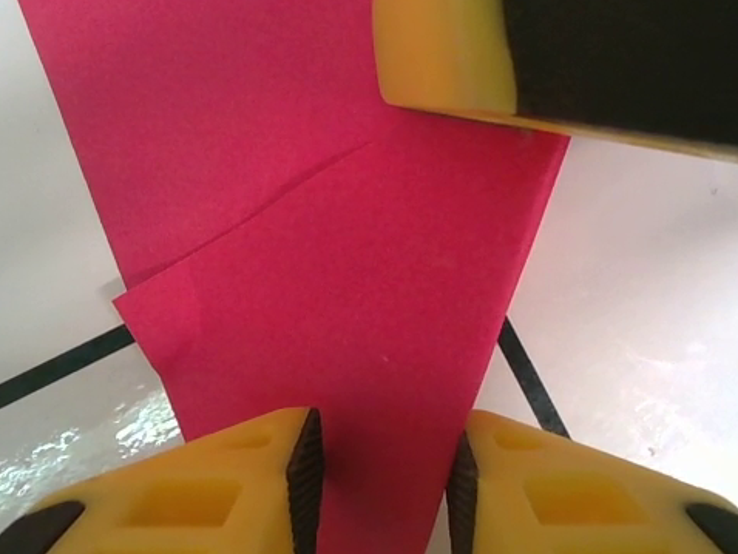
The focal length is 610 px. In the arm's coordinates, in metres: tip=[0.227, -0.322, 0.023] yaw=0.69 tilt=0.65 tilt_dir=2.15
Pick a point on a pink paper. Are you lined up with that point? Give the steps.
Pink paper: at (355, 303)
Going straight down, the gripper lands at: (379, 428)
Error right in the image ≈ -0.003 m
Error up in the image ≈ 0.021 m
Image right, in the arm's axes = (cos(yaw), sin(yaw)) = (cos(0.69), sin(0.69)) = (0.771, 0.637)
Image up, in the arm's axes = (-sin(yaw), cos(yaw)) = (-0.637, 0.771)
Move = error right × image right + error up × image up = -0.003 × (0.771, 0.637) + 0.021 × (-0.637, 0.771) = (-0.016, 0.014) m
New position = tip + move = (0.227, -0.322) + (-0.016, 0.014) = (0.211, -0.308) m
Length of the move = √((-0.016)² + 0.014²) = 0.021 m
Lined up (within 0.02 m)? 0.021 ≥ 0.02, so no
